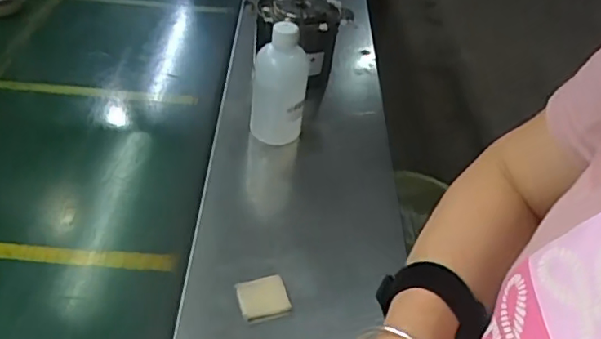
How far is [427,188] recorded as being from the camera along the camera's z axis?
1.946m

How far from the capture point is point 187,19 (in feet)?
4.736

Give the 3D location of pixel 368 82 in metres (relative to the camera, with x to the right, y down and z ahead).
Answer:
(0.134, -0.170, 1.155)

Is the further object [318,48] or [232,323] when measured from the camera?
[318,48]

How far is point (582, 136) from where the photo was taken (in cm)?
34.8

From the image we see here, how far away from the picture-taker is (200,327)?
635mm

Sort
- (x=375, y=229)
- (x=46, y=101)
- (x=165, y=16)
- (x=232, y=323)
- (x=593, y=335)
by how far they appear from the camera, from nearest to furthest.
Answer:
(x=593, y=335) < (x=232, y=323) < (x=375, y=229) < (x=46, y=101) < (x=165, y=16)

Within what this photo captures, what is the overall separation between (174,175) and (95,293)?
0.751ft

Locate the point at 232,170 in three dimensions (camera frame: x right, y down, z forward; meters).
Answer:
(-0.105, 0.001, 0.900)

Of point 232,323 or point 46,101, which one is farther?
point 46,101

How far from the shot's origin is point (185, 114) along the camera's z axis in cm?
110.5

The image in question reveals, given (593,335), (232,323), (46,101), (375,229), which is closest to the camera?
(593,335)

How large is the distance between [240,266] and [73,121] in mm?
541

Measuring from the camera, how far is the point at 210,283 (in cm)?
68.2

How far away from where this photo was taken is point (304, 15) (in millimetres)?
1084

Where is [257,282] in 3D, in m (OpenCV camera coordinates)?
(-0.050, 0.132, 0.686)

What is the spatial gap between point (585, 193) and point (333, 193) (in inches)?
21.80

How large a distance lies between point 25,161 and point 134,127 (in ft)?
0.808

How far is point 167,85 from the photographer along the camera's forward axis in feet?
3.587

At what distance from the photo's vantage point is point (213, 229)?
794mm

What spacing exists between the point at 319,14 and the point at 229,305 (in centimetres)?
62.2

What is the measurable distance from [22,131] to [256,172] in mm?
487

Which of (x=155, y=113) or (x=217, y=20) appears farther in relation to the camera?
(x=217, y=20)
